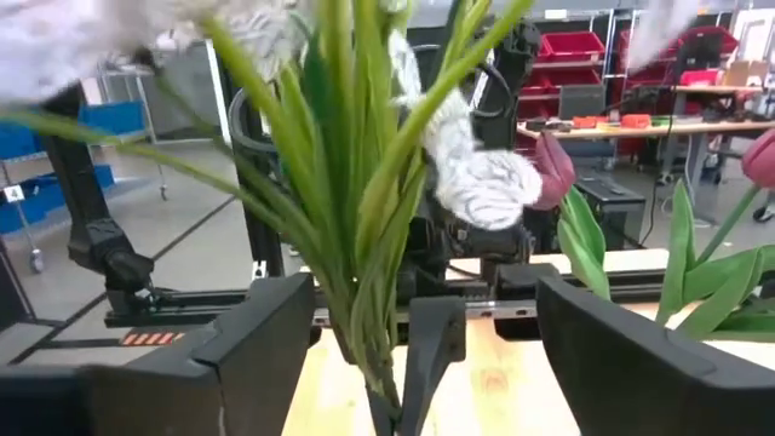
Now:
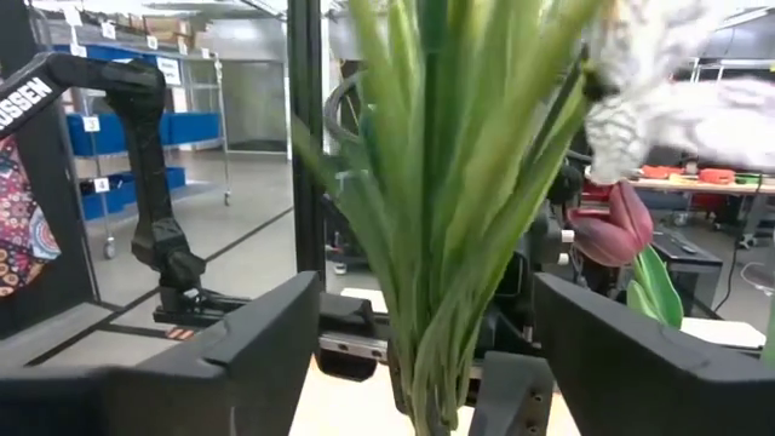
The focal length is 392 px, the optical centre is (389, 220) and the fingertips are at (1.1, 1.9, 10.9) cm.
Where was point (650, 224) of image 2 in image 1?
[573, 169]
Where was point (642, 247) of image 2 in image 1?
[567, 190]
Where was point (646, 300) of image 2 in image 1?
[574, 237]
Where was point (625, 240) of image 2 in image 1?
[552, 185]
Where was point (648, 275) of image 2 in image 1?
[575, 215]
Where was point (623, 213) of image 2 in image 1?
[548, 162]
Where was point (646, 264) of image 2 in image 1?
[572, 205]
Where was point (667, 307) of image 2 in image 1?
[593, 240]
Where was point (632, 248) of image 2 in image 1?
[559, 191]
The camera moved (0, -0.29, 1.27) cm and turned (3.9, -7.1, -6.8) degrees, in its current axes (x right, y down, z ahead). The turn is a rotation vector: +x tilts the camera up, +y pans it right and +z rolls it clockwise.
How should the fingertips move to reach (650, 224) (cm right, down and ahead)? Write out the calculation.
Match in image 1: (573, 169)
Lens distortion: small, but there's too little parallax to triangulate reliably
Depth by eye ≈ 23.5 cm
Right of the camera ≈ 15.9 cm
Down from the camera ≈ 0.3 cm
Offset = (right, down, depth) − fingertips = (15.9, 0.3, 23.5) − (1.1, 1.9, 10.9) = (14.8, -1.6, 12.6) cm
Would the fingertips close on that exact spot? no
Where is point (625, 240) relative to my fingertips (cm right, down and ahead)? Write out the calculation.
Match in image 1: (552, 185)
Lens distortion: small, but there's too little parallax to triangulate reliably
Depth by eye ≈ 23.2 cm
Right of the camera = (x − centre x) × depth ÷ focal length = (625 − 389) × 23.2 ÷ 392 = 14.0 cm
Down from the camera = (y − centre y) × depth ÷ focal length = (240 − 220) × 23.2 ÷ 392 = 1.2 cm
Offset = (right, down, depth) − fingertips = (14.0, 1.2, 23.2) − (1.1, 1.9, 10.9) = (12.9, -0.7, 12.3) cm
Would the fingertips close on that exact spot? no
